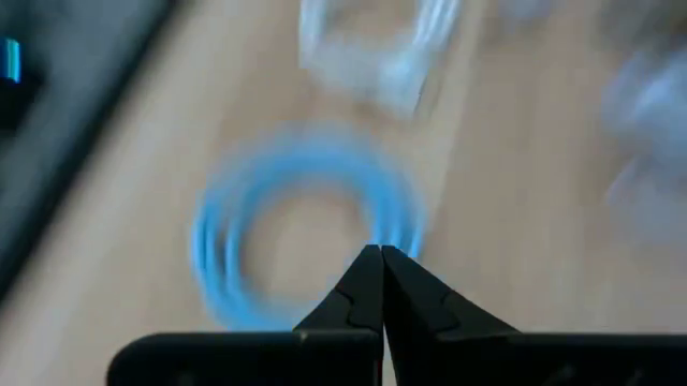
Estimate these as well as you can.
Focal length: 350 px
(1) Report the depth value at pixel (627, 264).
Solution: 18.4 cm
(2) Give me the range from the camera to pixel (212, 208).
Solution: 24.3 cm
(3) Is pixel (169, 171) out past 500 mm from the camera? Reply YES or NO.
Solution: NO
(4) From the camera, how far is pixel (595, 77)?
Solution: 23.2 cm
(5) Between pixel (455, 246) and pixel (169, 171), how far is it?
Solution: 23.8 cm
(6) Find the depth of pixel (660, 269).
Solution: 17.9 cm
